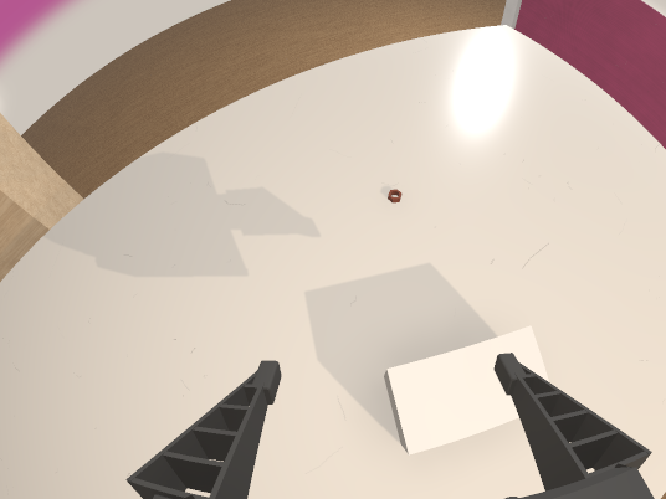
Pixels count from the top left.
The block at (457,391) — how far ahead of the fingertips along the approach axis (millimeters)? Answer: 18 millimeters.
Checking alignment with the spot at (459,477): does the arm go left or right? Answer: From what I can see, right.
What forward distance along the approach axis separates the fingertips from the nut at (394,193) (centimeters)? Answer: 15.8 centimeters.
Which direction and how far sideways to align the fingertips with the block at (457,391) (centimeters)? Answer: My estimate is 3.8 centimeters right.
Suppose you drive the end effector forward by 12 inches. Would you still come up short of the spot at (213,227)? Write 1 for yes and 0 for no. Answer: 0
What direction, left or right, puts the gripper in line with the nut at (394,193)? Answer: Right!
